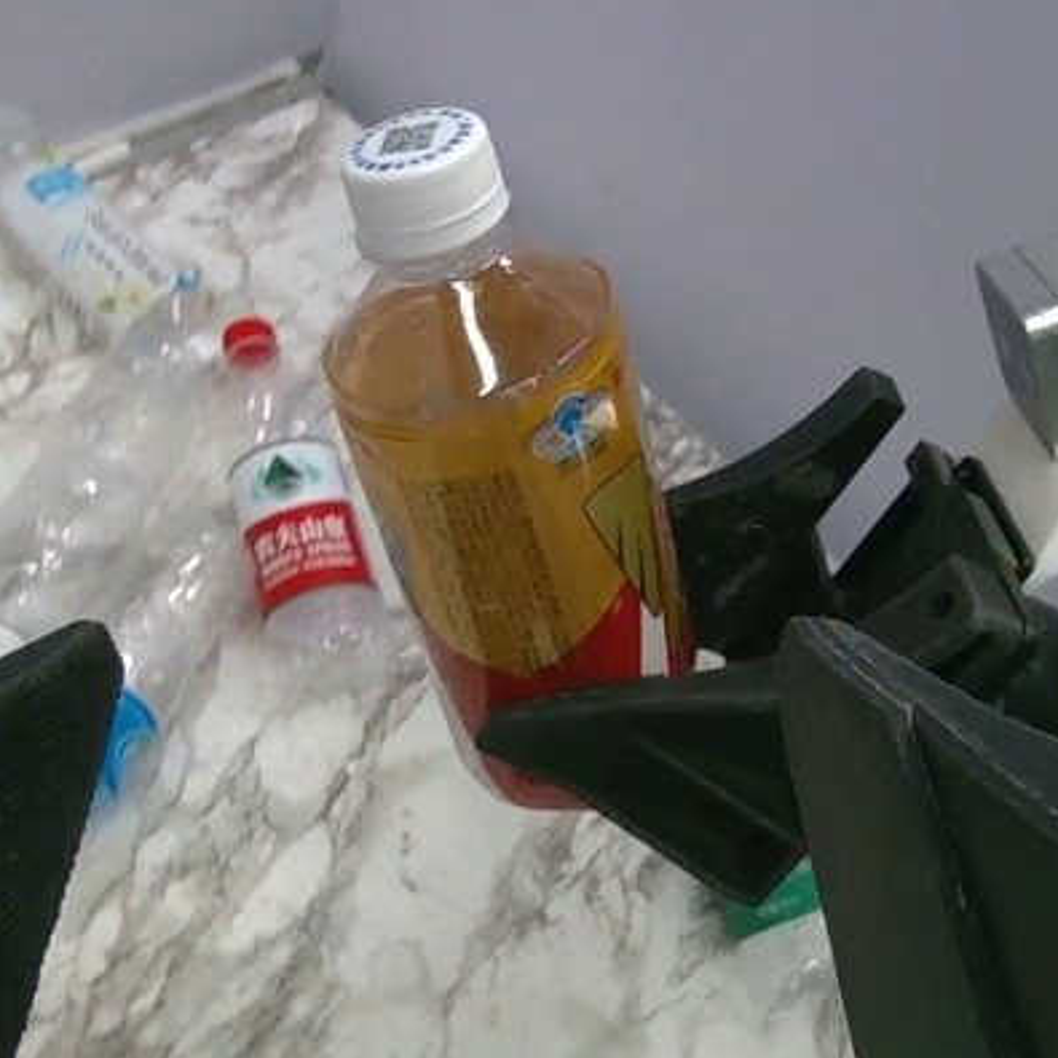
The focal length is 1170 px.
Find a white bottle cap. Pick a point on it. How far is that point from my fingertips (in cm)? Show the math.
Where the fingertips would meet: pixel (443, 644), depth: about 14.9 cm
White bottle cap: pixel (421, 178), depth: about 21.7 cm
Ahead = object depth - fingertip depth = 21.7 - 14.9 = 6.8 cm
Right of the fingertips: about -0.8 cm
Down from the fingertips: about -7.8 cm
Straight-line distance = sqrt(ahead^2 + right^2 + down^2) = sqrt(6.8^2 + (-0.8)^2 + (-7.8)^2) = 10.4 cm
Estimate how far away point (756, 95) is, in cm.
74.1
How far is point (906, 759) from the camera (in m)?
0.106
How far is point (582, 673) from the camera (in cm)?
27.4
